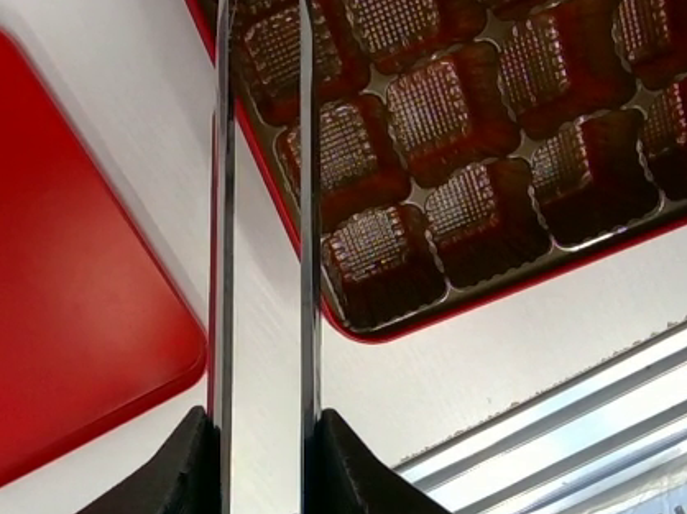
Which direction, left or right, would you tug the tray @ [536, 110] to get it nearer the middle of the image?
left
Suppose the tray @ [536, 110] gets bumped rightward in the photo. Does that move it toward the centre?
no
